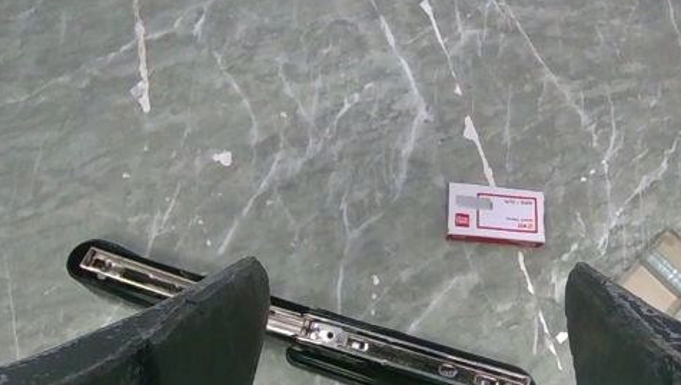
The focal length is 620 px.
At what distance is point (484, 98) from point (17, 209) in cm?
32.7

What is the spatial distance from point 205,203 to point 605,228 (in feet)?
0.92

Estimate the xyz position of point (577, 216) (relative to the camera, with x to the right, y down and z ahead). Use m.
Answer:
(0.171, 0.018, 0.427)

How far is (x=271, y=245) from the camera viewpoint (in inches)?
16.41

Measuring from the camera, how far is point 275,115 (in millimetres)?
460

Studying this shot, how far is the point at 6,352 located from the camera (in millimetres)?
390

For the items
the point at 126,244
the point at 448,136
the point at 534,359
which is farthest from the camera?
the point at 448,136

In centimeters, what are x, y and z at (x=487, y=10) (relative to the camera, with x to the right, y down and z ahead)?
(12.3, -15.2, 50.5)

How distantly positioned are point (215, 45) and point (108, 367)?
42.4cm

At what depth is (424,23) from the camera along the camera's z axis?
19.60 inches

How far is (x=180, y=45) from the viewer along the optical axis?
0.48 meters

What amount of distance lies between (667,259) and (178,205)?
341 mm

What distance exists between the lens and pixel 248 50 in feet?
1.58

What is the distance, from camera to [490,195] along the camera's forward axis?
421 millimetres

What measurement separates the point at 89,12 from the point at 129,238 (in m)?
0.19

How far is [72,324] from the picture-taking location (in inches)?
15.59

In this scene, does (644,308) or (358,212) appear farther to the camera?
(358,212)

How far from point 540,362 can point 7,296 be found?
0.33 metres

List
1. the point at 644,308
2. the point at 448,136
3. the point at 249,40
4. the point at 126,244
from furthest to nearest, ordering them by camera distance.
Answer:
the point at 249,40, the point at 448,136, the point at 126,244, the point at 644,308

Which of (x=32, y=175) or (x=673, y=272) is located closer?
(x=673, y=272)

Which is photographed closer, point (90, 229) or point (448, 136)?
point (90, 229)

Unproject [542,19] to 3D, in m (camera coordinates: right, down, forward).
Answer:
(0.171, -0.147, 0.503)

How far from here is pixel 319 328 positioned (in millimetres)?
368
